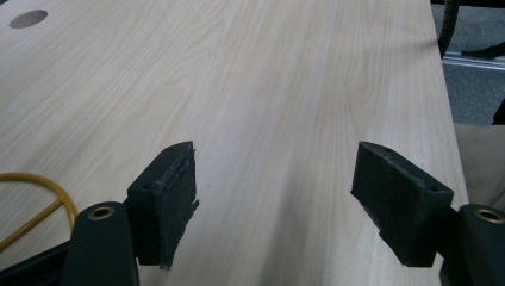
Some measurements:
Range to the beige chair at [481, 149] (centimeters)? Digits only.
26.9
